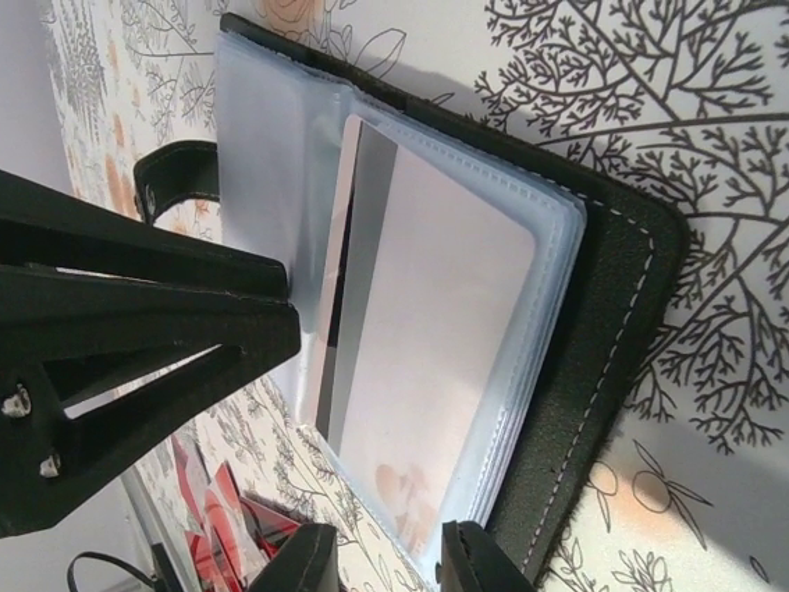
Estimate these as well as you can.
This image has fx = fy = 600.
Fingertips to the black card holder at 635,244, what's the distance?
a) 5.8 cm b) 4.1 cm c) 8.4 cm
a) 5.8 cm
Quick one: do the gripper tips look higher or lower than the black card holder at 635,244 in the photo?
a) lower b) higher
a) lower
